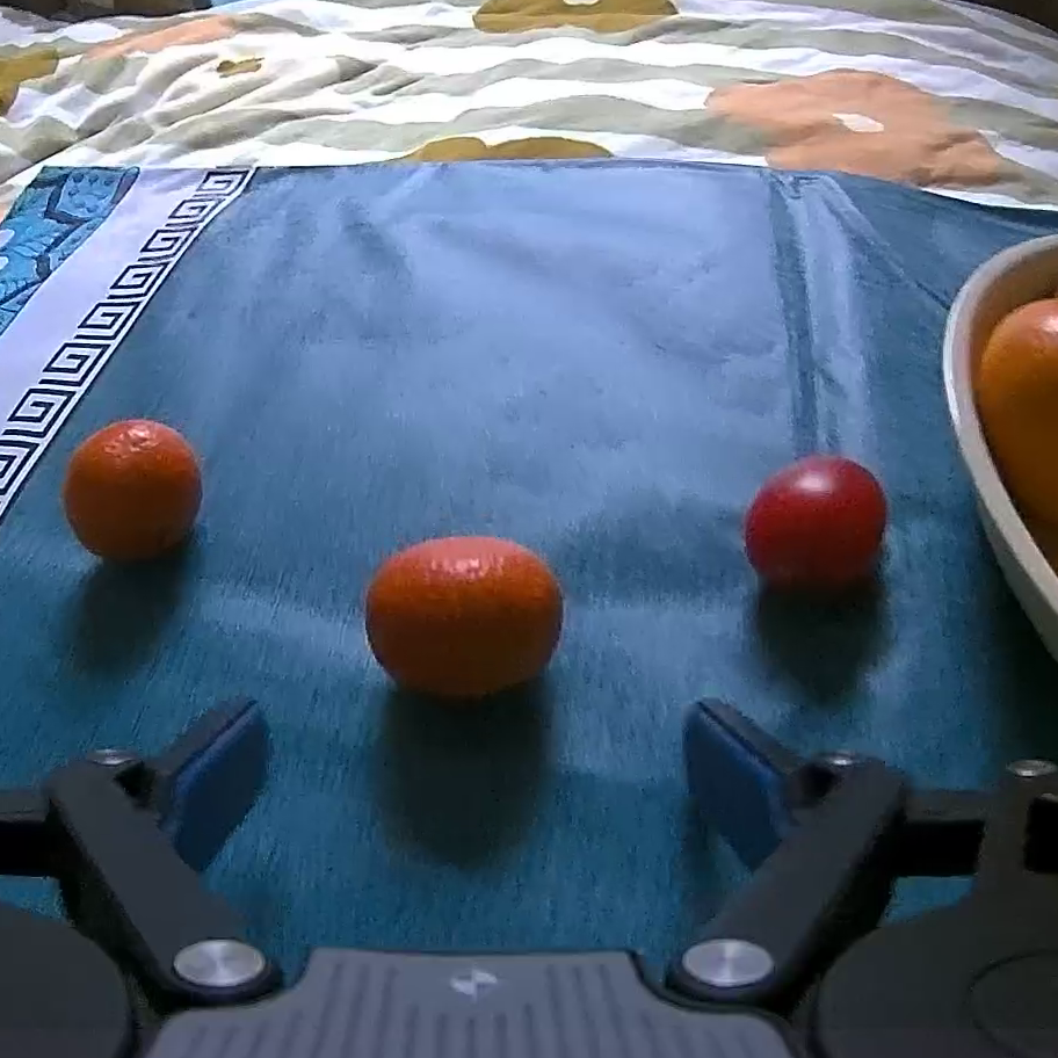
<question>Give the horizontal direction the cream oval bowl at (1028, 550) has to move in to be centred in the image.</question>
<answer>Left</answer>
<question>Across the image, toward the cream oval bowl at (1028, 550), which way does the rounder orange mandarin at (131, 488) need to go? Left or right?</question>
<answer>Right</answer>
<question>Would a person carrying the squat orange mandarin at (465, 614) over to the cream oval bowl at (1028, 550) have to move it toward the right or the left side of the photo?</question>
<answer>Right</answer>
